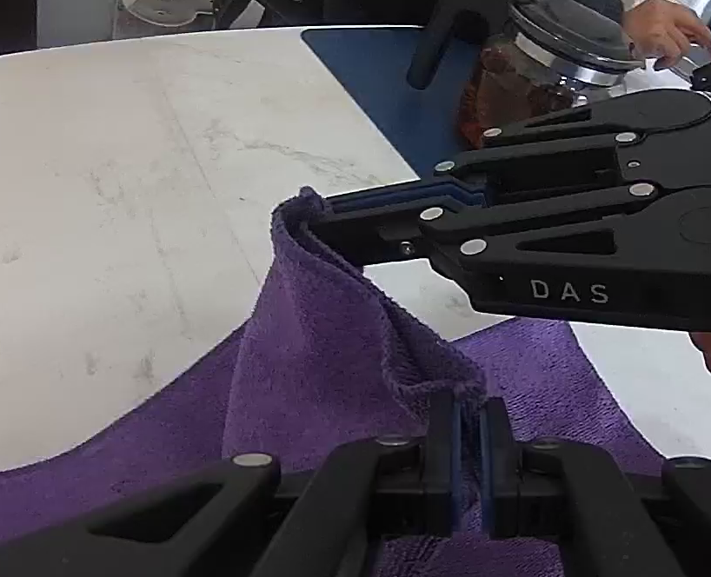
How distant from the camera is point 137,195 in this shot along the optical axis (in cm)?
40.0

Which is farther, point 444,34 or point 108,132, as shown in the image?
point 444,34

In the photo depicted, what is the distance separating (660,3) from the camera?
64.6 cm

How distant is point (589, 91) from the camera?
443 millimetres

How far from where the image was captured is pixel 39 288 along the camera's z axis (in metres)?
0.332

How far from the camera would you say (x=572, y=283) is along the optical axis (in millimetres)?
147

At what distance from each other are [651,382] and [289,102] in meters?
0.347

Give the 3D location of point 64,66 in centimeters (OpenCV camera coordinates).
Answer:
(-25.0, -17.8, 47.9)

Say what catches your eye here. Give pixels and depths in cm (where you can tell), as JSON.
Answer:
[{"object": "white tabletop", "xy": [19, 203], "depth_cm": 36.9}, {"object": "purple towel", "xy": [315, 360]}]

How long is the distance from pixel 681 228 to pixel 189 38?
0.519 meters

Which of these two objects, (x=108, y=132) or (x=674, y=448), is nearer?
(x=674, y=448)

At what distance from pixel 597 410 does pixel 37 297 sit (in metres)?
0.325

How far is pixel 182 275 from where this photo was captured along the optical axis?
14.34 inches

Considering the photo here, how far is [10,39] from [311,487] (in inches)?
72.33

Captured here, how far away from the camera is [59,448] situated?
275 millimetres

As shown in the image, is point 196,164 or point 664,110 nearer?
point 664,110

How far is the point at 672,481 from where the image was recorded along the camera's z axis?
0.082 metres

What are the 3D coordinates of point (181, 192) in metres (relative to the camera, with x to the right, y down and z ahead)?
(-0.115, -0.061, 0.410)
